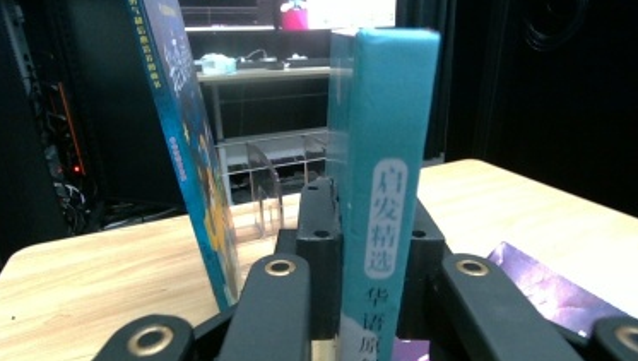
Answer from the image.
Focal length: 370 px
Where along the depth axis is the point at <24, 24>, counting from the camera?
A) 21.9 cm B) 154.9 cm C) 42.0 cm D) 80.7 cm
B) 154.9 cm
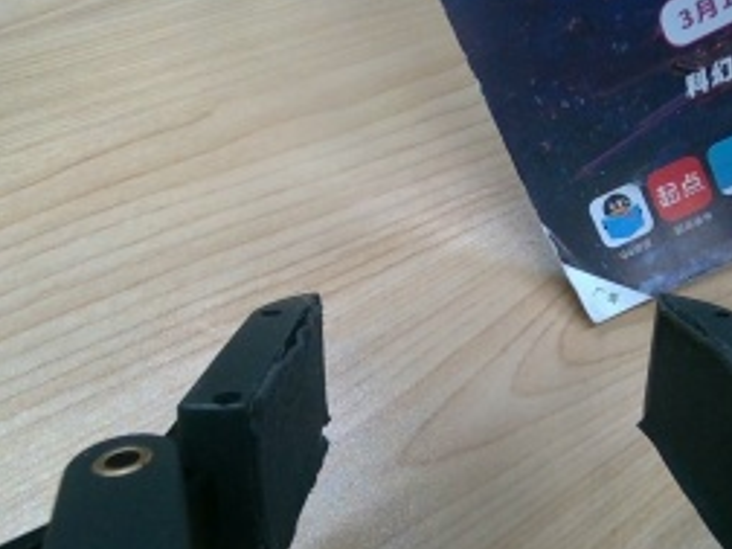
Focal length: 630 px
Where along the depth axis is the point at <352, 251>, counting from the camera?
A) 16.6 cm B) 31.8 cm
A) 16.6 cm
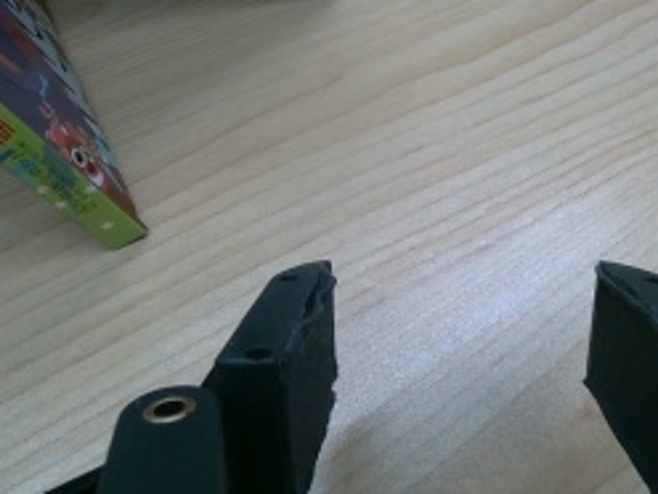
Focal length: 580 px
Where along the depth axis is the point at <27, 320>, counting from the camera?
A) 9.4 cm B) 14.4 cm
B) 14.4 cm
